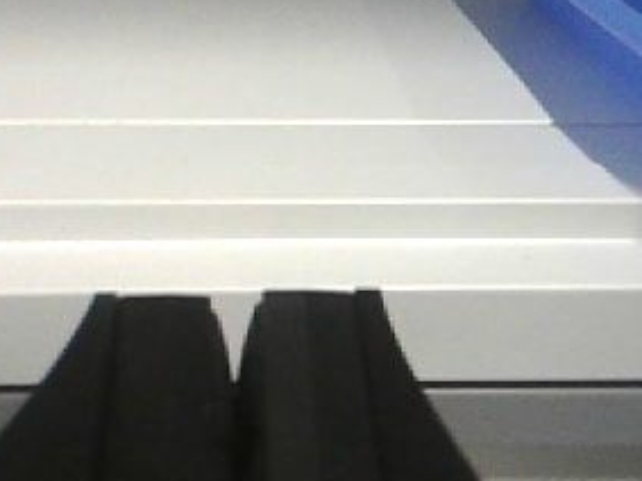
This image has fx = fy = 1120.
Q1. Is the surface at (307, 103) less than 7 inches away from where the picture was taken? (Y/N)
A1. N.

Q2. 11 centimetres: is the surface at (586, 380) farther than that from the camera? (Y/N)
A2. Y.

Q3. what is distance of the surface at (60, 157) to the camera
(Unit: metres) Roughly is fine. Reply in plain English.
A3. The camera sees the surface at (60, 157) at a depth of 0.30 metres.

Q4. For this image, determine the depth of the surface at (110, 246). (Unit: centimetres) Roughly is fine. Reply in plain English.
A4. The distance from the camera to the surface at (110, 246) is 27 centimetres.

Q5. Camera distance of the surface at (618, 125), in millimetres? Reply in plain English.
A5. The surface at (618, 125) is at a depth of 330 millimetres.

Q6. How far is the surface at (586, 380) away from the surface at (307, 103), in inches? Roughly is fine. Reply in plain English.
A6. distance from the surface at (586, 380) to the surface at (307, 103) is roughly 5 inches

